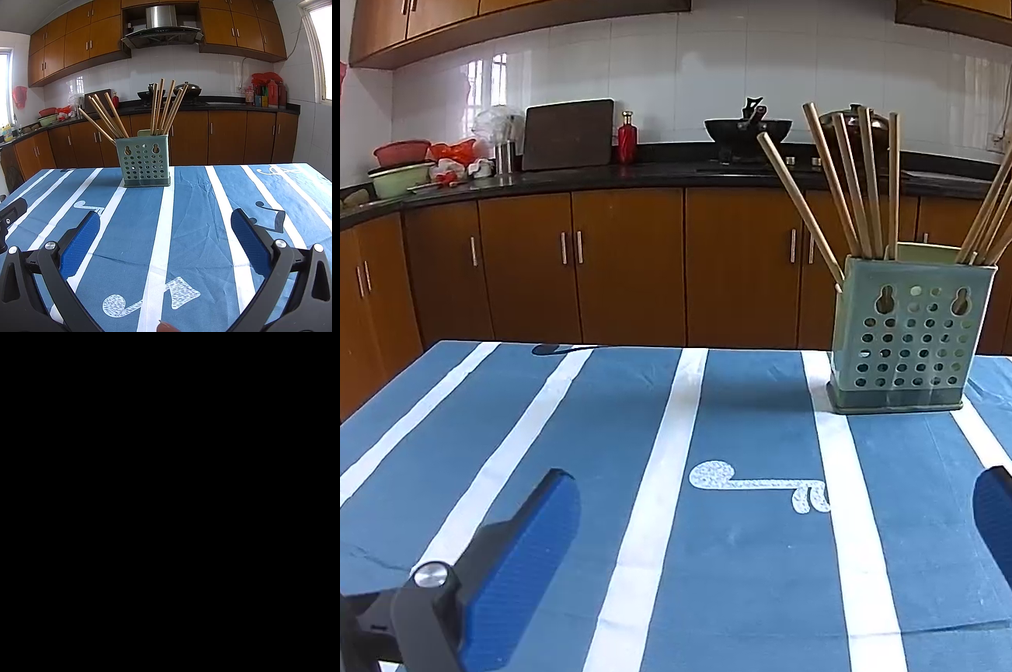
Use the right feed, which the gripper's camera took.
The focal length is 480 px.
Range to the kitchen counter at (656, 172), in centimetres? Roughly is fine. -> 154
distance the green perforated utensil holder at (906, 337) and the spot at pixel (482, 318)
I need it in centimetres. Roughly is fine. -> 166
The green perforated utensil holder at (906, 337) — depth, in centimetres? Roughly is fine. -> 36
How far from the camera would you say the spot at pixel (482, 318) is, in centimetres? Roughly is fine. -> 173
Calculate the distance from the kitchen counter at (656, 172) to the spot at pixel (498, 334). I need it in centimetres. Roughly is fine. -> 83
